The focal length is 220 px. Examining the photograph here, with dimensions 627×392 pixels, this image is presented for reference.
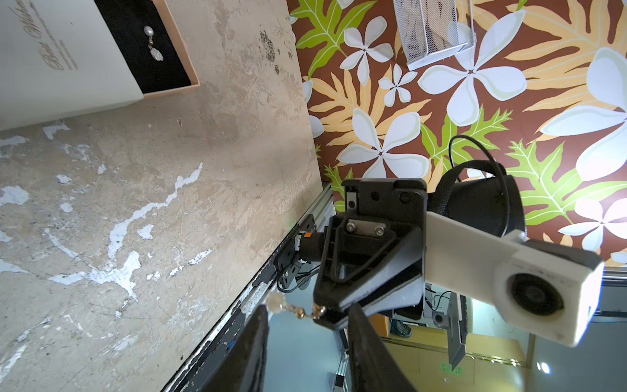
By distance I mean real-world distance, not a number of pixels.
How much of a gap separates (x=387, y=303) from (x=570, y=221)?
29.71 inches

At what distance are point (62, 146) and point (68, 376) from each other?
0.173 m

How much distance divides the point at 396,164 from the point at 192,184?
57.1 cm

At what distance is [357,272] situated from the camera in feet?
0.383

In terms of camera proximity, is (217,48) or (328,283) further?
(217,48)

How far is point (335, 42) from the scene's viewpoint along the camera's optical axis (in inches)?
24.65

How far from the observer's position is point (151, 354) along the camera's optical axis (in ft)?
0.753

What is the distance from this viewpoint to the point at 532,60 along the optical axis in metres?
0.491

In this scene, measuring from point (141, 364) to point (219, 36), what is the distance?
0.415m

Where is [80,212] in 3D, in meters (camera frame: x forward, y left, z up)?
(0.187, 0.197, -0.016)

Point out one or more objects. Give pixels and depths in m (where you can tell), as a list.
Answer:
- tray (159,78): 0.233 m
- earring (295,308)

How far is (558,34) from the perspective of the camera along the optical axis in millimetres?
464

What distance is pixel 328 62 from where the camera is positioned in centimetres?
65.0

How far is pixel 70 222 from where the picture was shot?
18.1 cm

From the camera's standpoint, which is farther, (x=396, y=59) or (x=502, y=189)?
(x=396, y=59)

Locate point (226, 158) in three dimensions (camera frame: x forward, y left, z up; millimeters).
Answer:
(343, 133, 51)

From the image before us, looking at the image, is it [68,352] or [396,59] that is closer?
[68,352]

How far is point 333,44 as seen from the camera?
2.060 ft
